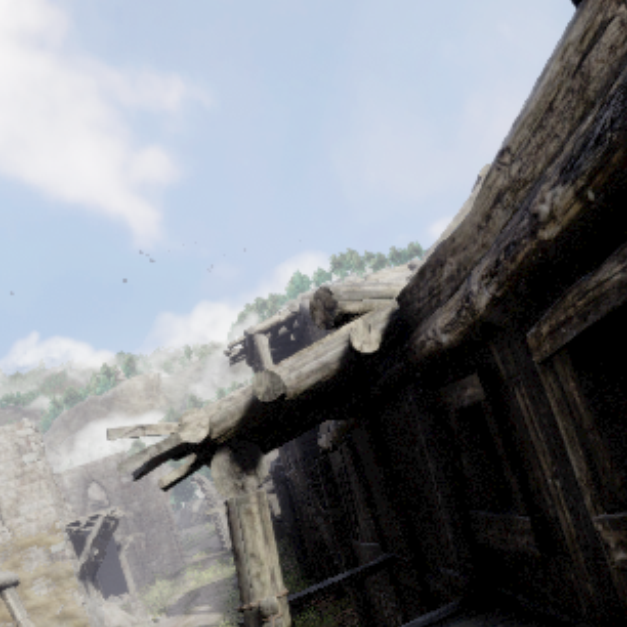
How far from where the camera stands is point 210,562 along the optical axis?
157 ft

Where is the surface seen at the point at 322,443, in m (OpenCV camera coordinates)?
(0.21, 3.04, 14.61)

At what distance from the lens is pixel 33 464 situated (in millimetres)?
28691

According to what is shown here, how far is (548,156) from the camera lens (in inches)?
135

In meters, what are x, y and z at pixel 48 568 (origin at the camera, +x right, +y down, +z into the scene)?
(-11.57, 11.20, 27.17)

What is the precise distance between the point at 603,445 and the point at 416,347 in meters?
2.88

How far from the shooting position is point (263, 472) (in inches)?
250

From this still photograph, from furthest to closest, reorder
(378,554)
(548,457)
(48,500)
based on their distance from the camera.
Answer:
1. (48,500)
2. (378,554)
3. (548,457)

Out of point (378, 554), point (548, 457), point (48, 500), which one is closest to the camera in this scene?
point (548, 457)

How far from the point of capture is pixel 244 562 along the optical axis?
5.91 m

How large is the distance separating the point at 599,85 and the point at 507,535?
11.3ft

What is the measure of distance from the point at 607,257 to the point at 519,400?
61.2 inches

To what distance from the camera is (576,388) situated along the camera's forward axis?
3491mm

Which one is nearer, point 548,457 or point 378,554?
point 548,457

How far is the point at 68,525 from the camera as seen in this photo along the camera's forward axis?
29443 millimetres

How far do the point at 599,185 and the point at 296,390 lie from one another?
400cm

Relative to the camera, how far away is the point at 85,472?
51598 mm

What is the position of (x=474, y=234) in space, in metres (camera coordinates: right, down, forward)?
(1.07, -0.48, 4.49)

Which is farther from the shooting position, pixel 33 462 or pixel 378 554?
pixel 33 462

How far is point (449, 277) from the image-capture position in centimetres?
511

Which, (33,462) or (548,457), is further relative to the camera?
(33,462)

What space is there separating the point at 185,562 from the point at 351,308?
161 ft

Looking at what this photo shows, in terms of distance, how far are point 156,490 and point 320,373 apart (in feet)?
162
